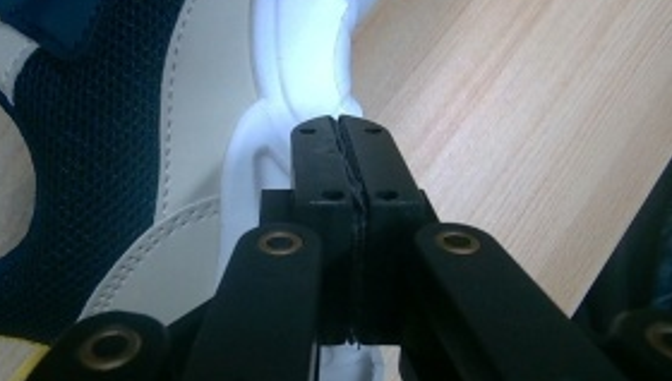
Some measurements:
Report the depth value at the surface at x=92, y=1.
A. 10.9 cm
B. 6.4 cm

A

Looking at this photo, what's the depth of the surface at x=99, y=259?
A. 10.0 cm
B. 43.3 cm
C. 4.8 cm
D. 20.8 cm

A

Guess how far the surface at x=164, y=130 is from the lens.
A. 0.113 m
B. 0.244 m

A

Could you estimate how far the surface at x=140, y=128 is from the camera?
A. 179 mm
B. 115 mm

B

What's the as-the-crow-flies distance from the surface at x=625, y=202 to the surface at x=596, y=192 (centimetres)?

1.4 cm

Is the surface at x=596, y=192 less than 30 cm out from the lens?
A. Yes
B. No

A

